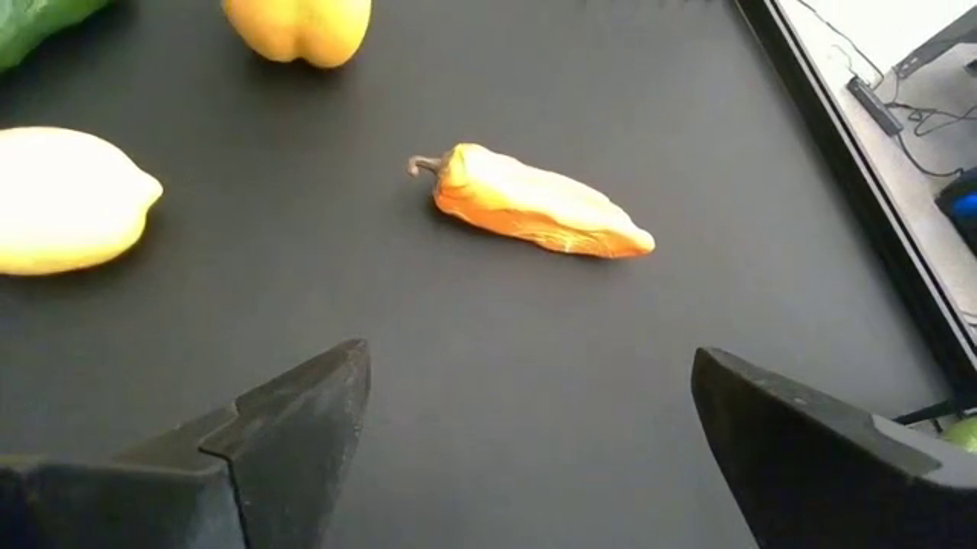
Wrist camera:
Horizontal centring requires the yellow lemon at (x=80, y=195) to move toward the right.
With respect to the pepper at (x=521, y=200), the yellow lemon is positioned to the left in the frame.
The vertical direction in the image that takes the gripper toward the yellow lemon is up.
